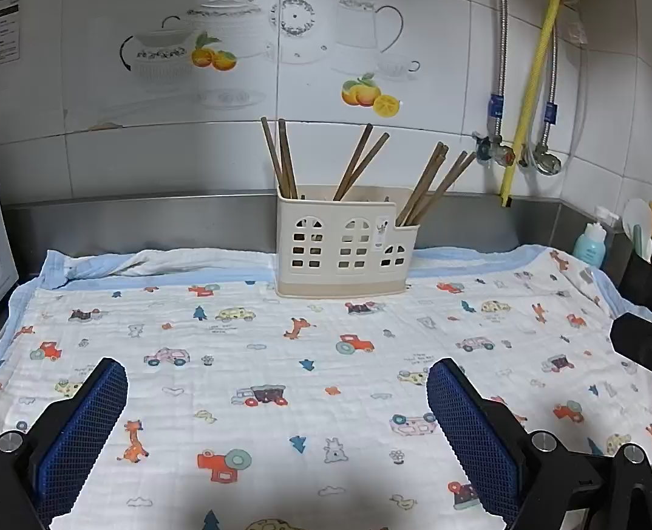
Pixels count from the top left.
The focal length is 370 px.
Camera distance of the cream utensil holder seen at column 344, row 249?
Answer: 49.1 centimetres
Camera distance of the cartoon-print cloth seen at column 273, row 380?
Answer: 37.4 centimetres
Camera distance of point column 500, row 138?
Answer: 59.5 centimetres
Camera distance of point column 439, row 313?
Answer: 51.2 centimetres
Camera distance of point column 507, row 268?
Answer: 65.3 centimetres
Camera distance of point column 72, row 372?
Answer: 32.6 centimetres
